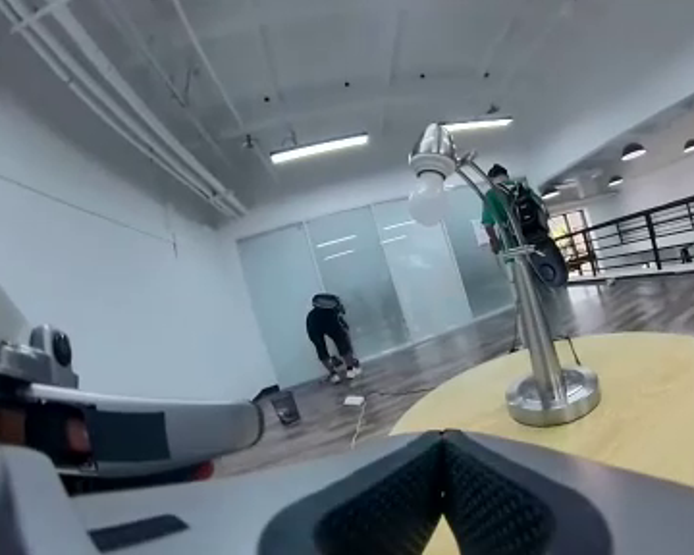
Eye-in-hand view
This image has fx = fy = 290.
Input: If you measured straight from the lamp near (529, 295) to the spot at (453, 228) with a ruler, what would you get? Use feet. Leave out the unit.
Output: 15.5
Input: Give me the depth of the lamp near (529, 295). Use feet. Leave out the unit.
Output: 1.2
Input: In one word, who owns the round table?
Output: Unknown
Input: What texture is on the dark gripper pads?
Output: The dark pads have a fine pattern of small raised dots.
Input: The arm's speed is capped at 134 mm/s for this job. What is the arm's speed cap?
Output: 134 mm/s
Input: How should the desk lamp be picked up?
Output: By its stem, avoiding the bulb
